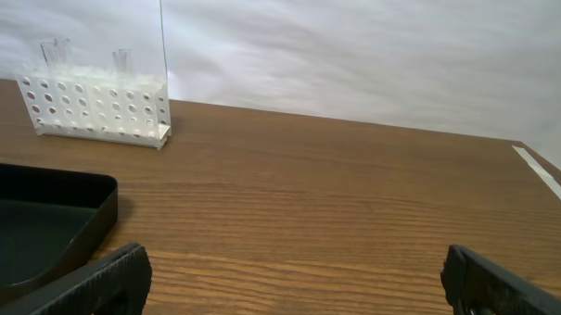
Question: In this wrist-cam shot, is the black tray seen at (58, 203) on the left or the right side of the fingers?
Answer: left

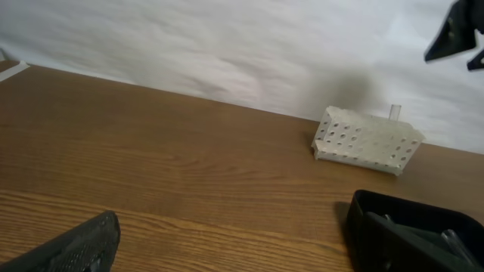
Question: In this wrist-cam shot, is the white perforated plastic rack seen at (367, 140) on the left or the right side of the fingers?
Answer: right

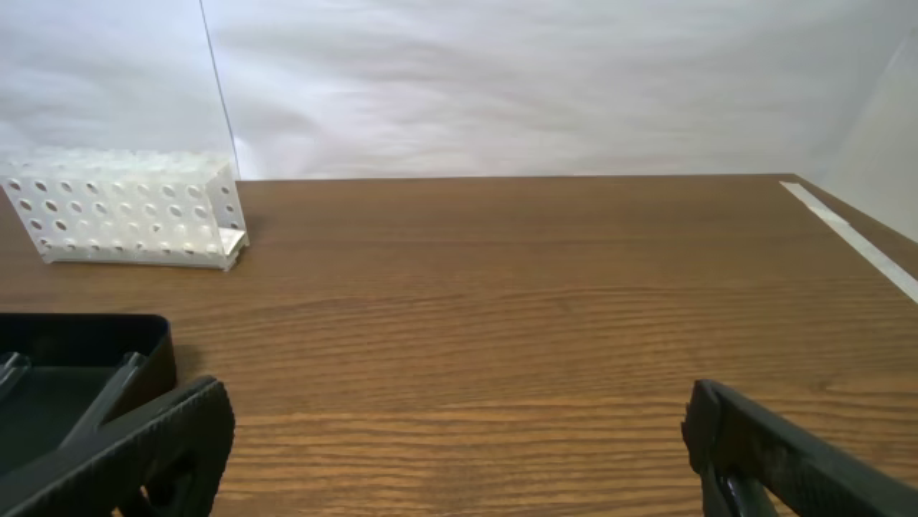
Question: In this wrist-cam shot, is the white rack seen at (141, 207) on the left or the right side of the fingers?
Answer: left

